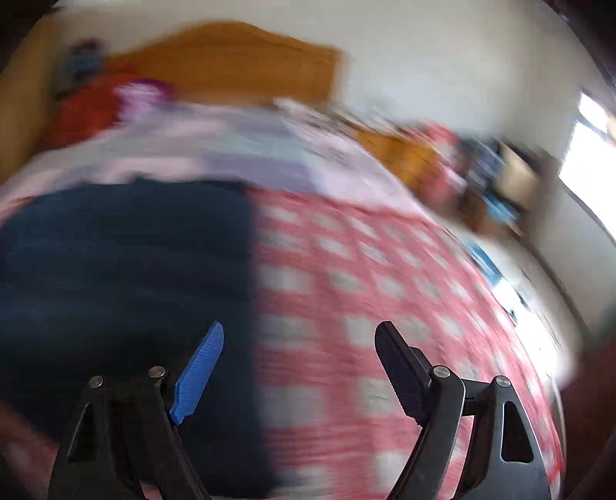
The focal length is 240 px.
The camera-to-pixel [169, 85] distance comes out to 4 feet.
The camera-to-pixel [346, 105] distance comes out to 5 feet.
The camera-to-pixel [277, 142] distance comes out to 3 feet.
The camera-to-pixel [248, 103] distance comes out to 5 feet.
